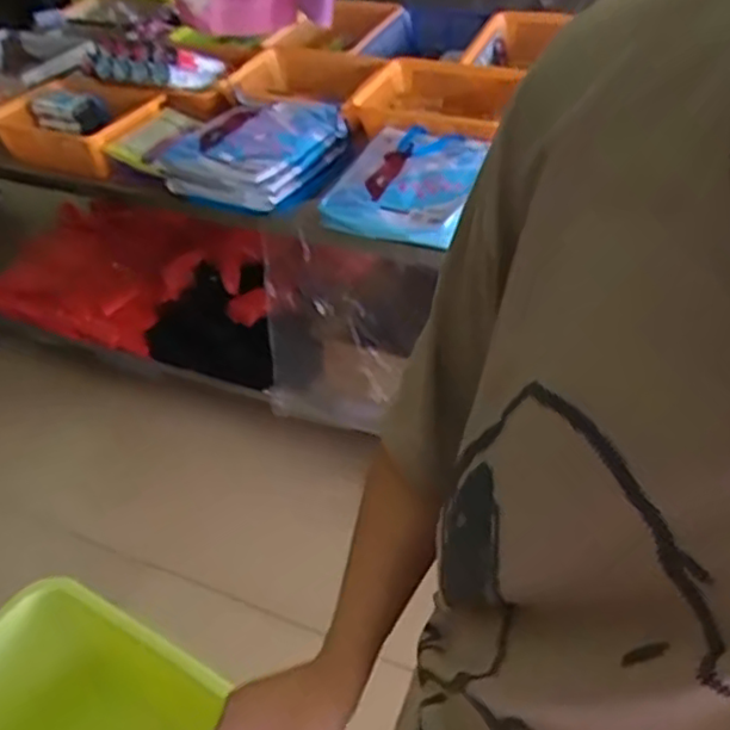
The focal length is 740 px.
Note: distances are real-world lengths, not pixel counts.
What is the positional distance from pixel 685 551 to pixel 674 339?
0.239 feet

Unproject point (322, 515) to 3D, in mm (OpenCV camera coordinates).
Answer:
(-134, 477, 2353)

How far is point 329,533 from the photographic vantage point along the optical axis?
7.645 ft

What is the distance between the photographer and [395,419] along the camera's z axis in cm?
54.1

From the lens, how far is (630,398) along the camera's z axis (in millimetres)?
269

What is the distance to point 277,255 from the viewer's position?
1.719 metres

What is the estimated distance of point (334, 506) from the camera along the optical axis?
2.371m

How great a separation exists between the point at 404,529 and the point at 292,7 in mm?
1700

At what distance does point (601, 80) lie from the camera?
292 mm

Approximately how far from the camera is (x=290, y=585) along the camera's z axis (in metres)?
2.230

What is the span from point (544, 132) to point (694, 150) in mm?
75

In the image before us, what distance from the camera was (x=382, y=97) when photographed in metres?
1.809

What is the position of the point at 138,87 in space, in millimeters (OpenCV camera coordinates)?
(-564, -692, 1858)

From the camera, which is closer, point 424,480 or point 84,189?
point 424,480

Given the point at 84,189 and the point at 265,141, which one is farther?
the point at 84,189

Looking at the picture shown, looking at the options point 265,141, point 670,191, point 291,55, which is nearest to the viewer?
point 670,191

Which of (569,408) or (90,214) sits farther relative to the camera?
(90,214)

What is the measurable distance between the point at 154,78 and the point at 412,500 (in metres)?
1.655

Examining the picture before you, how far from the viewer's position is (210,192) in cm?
150.1

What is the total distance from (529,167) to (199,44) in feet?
6.853

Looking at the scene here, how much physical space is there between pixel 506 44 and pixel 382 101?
0.486 meters

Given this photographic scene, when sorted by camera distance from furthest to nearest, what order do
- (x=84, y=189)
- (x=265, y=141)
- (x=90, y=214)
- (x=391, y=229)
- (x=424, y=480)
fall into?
(x=90, y=214), (x=84, y=189), (x=265, y=141), (x=391, y=229), (x=424, y=480)

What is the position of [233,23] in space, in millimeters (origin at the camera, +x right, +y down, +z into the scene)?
(-307, -796, 1736)
